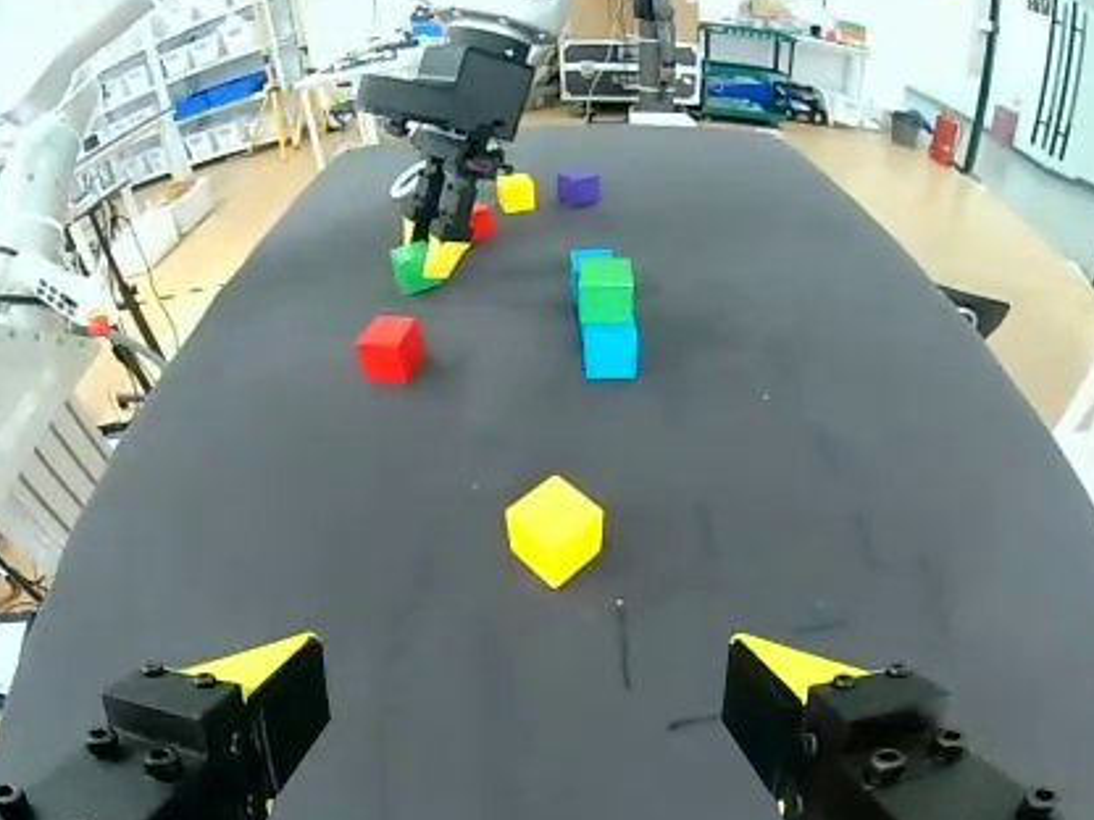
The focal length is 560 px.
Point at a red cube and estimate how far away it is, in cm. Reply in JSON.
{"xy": [390, 348], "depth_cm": 32.0}
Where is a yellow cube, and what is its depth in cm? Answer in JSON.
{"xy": [556, 526], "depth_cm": 22.5}
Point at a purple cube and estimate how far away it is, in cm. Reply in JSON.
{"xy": [577, 190], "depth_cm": 50.0}
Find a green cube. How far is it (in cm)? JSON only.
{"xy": [608, 277], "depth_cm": 30.2}
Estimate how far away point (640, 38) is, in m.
2.06
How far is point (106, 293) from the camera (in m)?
1.22
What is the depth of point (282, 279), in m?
0.46
